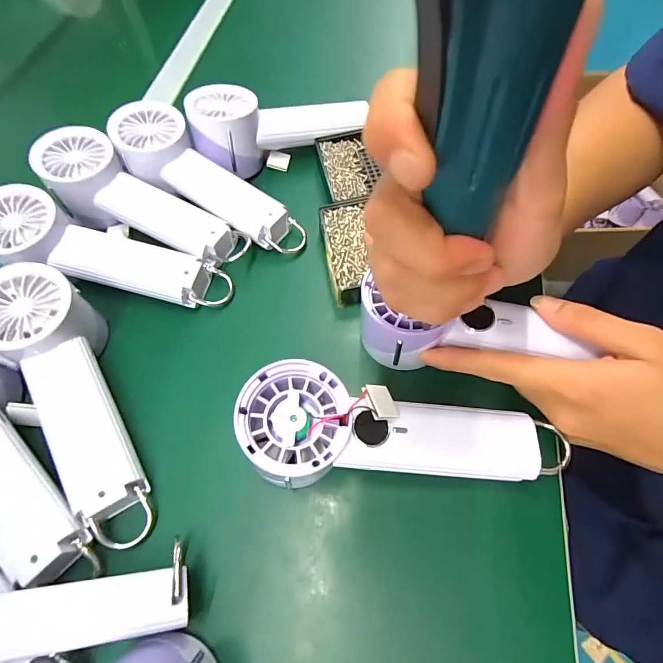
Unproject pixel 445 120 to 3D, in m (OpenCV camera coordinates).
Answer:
(0.032, -0.059, 0.108)

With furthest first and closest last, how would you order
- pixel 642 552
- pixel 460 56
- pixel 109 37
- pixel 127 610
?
pixel 109 37
pixel 642 552
pixel 127 610
pixel 460 56

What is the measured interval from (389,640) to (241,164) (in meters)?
0.38

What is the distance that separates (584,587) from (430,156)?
0.39m

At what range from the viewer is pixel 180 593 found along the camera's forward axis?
0.659ft

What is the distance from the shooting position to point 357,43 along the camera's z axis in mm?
570

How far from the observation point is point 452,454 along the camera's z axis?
22.5 cm

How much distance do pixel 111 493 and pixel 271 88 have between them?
1.990 feet

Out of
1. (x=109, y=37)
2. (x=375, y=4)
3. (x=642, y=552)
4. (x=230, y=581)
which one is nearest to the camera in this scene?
(x=230, y=581)

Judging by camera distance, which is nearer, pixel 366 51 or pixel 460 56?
pixel 460 56

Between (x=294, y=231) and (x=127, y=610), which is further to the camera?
(x=294, y=231)

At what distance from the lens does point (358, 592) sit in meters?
0.23

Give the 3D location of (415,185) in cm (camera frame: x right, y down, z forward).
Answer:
(2.6, -4.5, 12.0)

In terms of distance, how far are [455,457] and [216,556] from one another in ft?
0.51

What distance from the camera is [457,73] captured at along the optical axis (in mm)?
97

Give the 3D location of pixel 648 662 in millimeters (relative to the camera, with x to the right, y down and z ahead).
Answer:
(267, 279, 327)

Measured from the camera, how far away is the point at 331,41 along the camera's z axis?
57.5 cm

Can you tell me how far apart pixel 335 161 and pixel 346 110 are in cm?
6.5

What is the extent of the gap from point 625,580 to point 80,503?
405 mm

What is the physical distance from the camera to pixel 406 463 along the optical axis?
224 mm

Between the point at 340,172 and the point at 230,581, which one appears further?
the point at 340,172

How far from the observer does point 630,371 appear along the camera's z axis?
204 mm

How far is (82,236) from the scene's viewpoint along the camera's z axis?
314 mm
